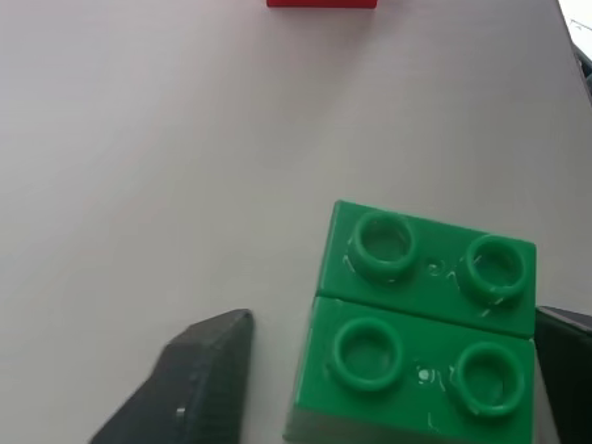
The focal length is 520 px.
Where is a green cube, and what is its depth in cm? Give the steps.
Position in the image: (420, 355)
Endpoints: (301, 366), (532, 415)
Apparent size = √((532 − 301)² + (415 − 366)²) = 236 px
Actual size ≈ 3.4 cm
Depth = focal length × actual size ÷ apparent size = 520 × 3.4 ÷ 236 = 7.5 cm
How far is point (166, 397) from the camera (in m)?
0.067
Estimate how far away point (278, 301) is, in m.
0.105
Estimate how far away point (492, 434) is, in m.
0.073
